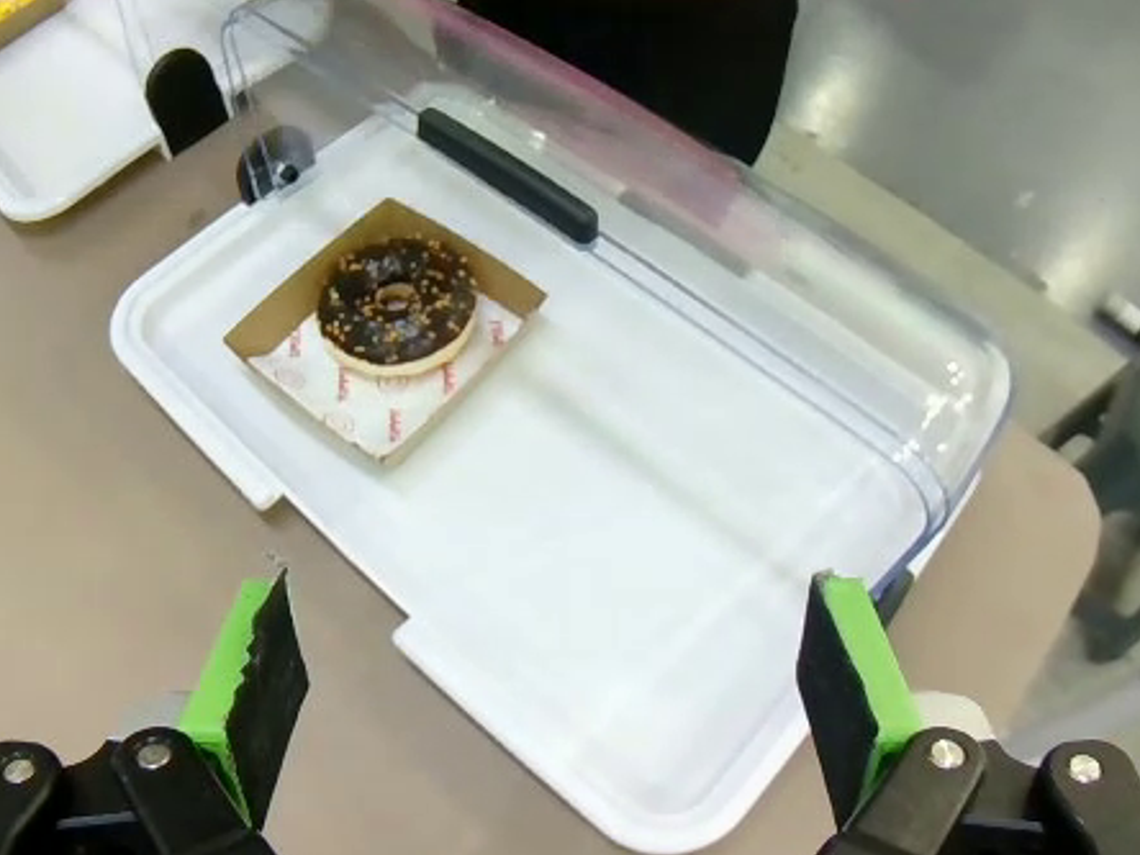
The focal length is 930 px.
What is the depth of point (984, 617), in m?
0.454
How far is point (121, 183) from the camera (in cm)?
63.4
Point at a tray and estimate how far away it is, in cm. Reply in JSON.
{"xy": [537, 584], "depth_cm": 46.3}
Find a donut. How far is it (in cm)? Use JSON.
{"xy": [401, 296], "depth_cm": 53.7}
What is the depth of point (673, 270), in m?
0.344
